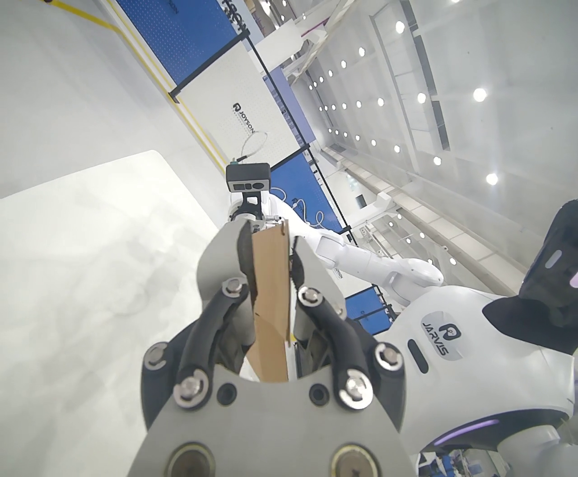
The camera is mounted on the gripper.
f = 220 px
depth to pixel (x=100, y=109):
1.39 m
nearer to lens (pixel (x=170, y=282) / pixel (x=64, y=432)):
Pixel (x=64, y=432)
pixel (x=324, y=90) z-depth:
6.66 m
lens-to-pixel (x=224, y=29) distance:
2.23 m
